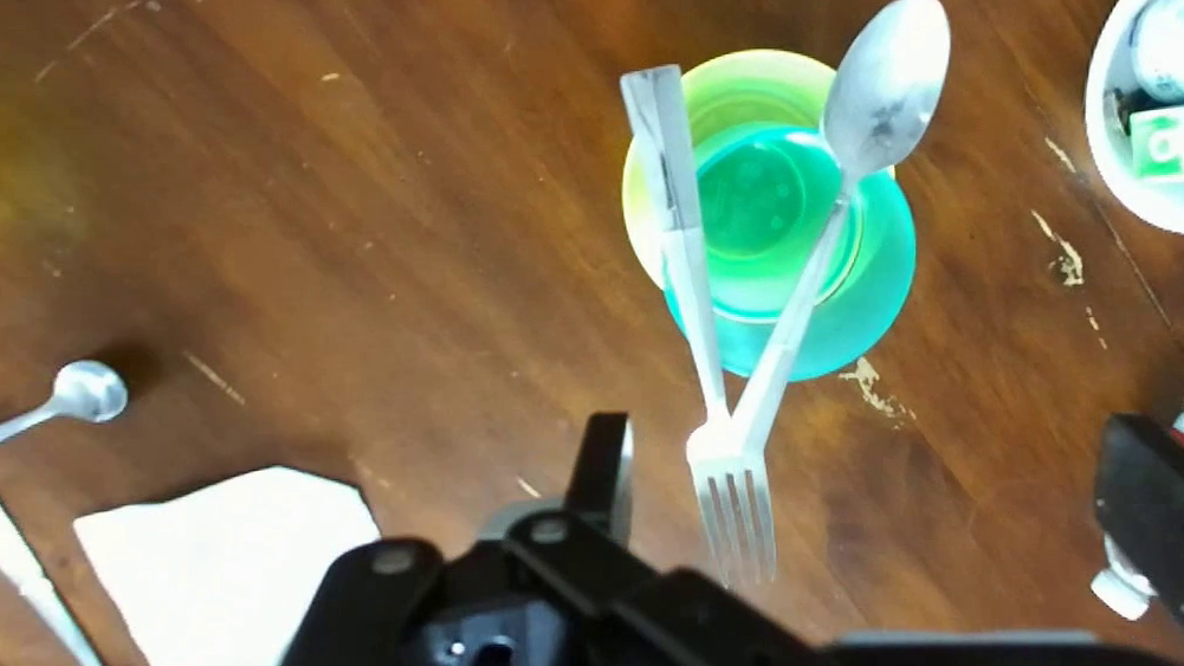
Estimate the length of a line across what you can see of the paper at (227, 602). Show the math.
Real size ~ 14.9 cm
Edge pixels: (141, 648), (375, 524)
Size in pixels = sqrt((375 - 141)**2 + (648 - 524)**2) = 265 px
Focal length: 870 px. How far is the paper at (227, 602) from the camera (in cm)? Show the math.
Distance from the camera = focal length * real size / size in pixels = 870 * 14.9 / 265 = 48.9 cm
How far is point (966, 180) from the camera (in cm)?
43.7
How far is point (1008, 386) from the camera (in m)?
0.48
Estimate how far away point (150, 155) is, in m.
0.40
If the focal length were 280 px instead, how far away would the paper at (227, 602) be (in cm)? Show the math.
Distance from the camera = focal length * real size / size in pixels = 280 * 14.9 / 265 = 15.7 cm
